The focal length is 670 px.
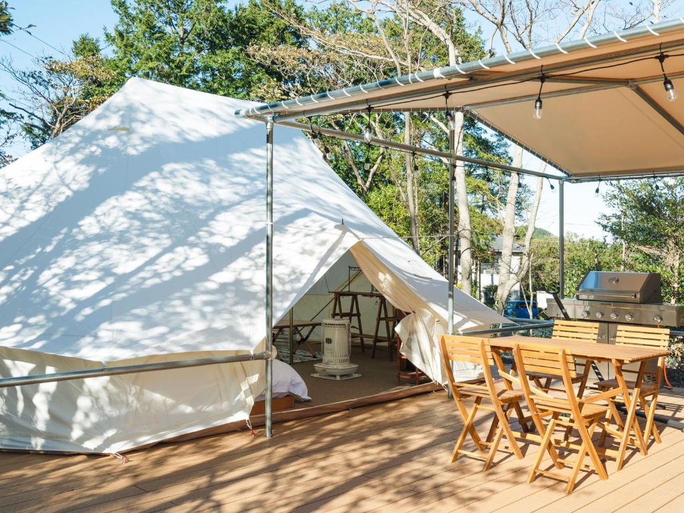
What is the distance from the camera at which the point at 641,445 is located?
14.9 feet

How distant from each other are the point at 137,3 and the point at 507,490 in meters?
23.0

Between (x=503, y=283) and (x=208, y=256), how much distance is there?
7.15m

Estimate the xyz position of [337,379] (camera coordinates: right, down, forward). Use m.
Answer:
(-0.05, 1.34, 7.25)

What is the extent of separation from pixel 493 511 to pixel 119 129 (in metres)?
4.69

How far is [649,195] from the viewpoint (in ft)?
34.4

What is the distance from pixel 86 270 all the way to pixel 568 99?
406 cm

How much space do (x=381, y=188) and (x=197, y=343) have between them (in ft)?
43.4

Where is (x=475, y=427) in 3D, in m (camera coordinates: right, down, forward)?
(1.08, 1.37, 5.38)

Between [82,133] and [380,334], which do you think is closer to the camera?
[82,133]

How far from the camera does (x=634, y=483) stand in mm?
3926

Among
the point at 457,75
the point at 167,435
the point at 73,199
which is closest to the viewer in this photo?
the point at 457,75

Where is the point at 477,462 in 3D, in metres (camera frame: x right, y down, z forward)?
(0.89, 1.35, 4.39)

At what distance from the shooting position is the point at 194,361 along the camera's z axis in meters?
4.55

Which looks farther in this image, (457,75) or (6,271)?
(6,271)

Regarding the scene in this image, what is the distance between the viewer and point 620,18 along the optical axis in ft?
34.6

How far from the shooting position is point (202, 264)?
5438 mm

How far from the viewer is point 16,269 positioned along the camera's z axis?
17.1ft

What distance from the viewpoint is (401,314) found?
8.64 metres

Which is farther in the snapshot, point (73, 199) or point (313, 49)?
point (313, 49)

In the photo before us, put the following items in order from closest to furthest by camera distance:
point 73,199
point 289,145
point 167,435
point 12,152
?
point 167,435, point 73,199, point 289,145, point 12,152

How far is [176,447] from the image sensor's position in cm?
479

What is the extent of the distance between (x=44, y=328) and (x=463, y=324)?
375 cm
